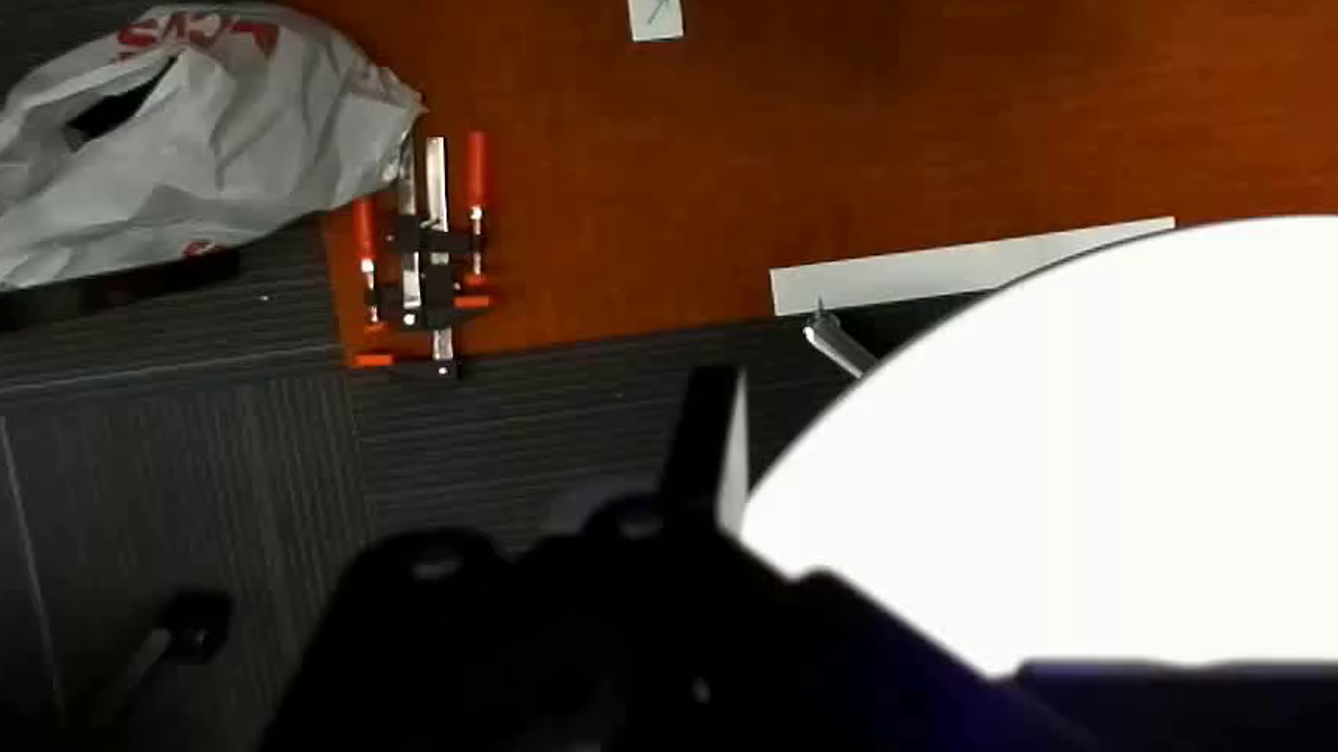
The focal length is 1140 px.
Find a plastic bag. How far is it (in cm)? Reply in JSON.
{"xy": [189, 139], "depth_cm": 89.6}
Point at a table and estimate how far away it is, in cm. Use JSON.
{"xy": [1231, 341], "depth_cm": 47.6}
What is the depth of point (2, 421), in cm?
122.1
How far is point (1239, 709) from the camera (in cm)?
9.2
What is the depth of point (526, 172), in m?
1.202
